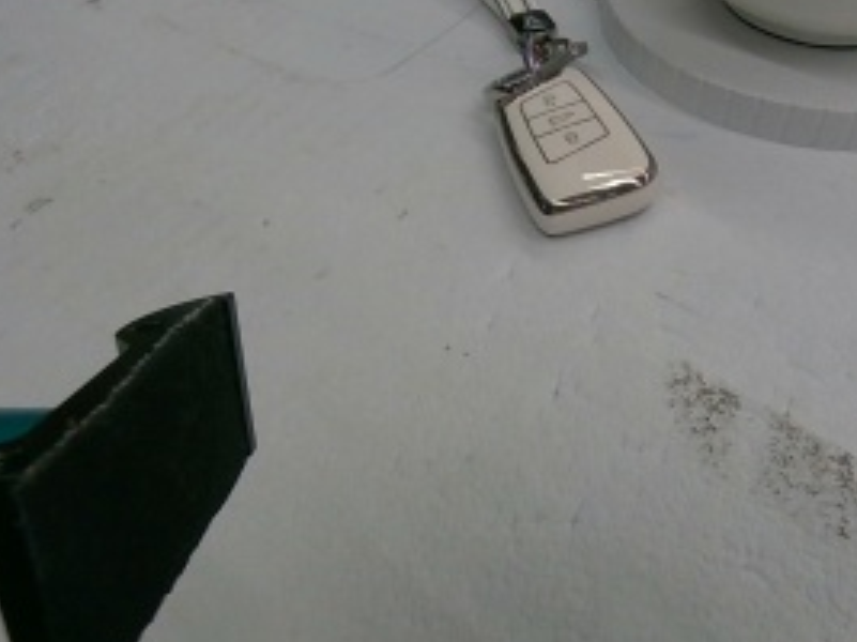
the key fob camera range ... 209 millimeters
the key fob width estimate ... 40 millimeters
